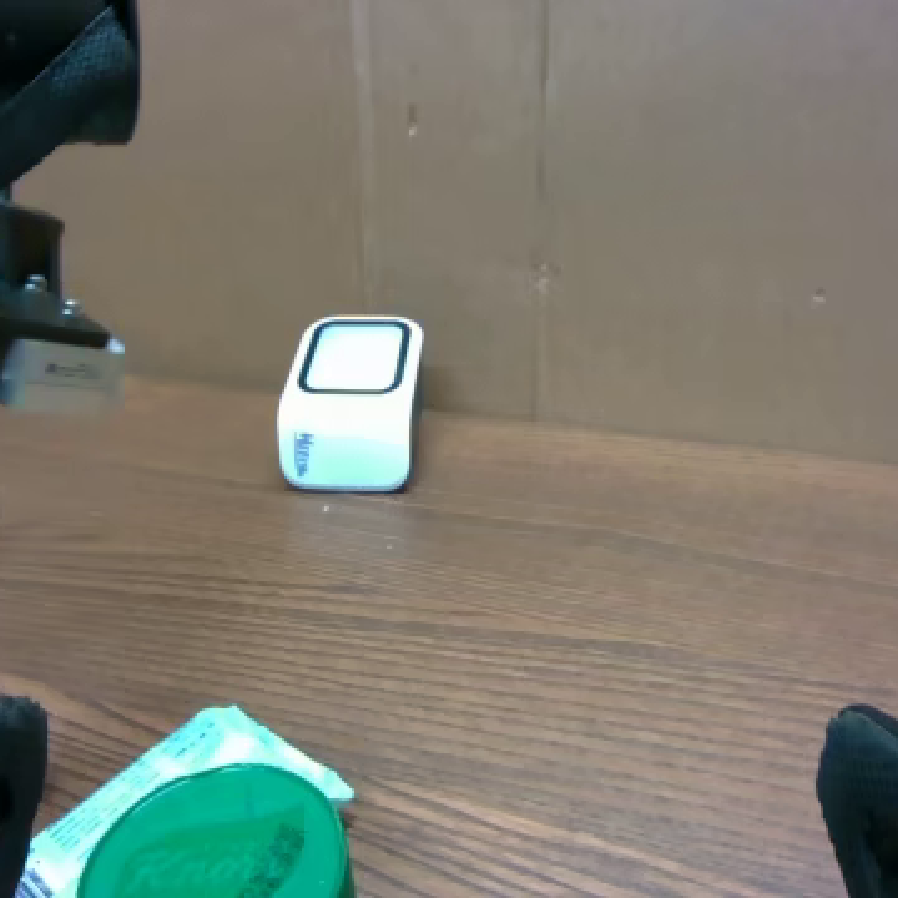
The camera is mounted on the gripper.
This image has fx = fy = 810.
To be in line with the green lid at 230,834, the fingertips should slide 2.1 inches to the left.
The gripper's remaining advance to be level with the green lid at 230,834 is 3.0 inches.
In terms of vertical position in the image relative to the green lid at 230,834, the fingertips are further up.
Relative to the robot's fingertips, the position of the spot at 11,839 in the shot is lower.
